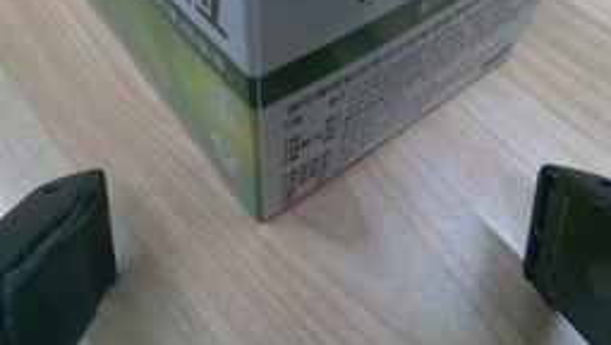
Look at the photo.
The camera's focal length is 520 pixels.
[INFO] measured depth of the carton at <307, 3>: 5.3 centimeters
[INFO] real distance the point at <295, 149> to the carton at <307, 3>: 3.7 centimeters
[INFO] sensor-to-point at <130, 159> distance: 11.1 centimeters
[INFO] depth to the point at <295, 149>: 8.8 centimeters
